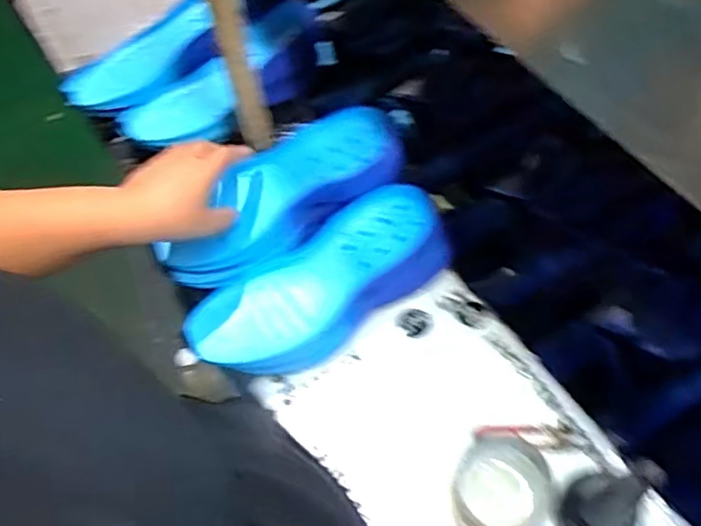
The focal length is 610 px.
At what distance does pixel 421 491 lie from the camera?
1.809 ft

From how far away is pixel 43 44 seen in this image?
916 mm

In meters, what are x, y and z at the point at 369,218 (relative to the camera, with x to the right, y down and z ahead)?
(0.019, -0.045, 0.627)

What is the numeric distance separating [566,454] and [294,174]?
380 mm

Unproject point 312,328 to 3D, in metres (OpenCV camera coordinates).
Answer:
(-0.036, 0.063, 0.586)

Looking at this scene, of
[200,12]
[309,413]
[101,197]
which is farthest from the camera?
[200,12]

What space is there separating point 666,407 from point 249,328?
439 millimetres

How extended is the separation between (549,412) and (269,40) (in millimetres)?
552

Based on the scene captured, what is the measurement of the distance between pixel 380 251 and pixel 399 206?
0.051 metres

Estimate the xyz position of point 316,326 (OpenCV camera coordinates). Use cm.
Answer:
(-3.3, 6.1, 58.8)

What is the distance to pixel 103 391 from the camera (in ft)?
0.894

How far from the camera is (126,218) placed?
0.514 meters

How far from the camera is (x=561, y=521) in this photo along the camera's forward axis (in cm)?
50.9

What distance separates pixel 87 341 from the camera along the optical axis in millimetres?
285

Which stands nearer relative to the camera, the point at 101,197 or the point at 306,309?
the point at 101,197

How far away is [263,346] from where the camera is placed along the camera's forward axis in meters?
0.580

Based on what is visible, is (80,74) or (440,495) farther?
(80,74)

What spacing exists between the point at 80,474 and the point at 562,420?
445 millimetres

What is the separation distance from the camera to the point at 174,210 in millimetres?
536

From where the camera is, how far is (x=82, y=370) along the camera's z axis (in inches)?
10.74

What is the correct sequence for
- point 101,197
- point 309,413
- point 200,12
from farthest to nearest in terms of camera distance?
1. point 200,12
2. point 309,413
3. point 101,197

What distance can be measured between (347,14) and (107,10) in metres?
0.363
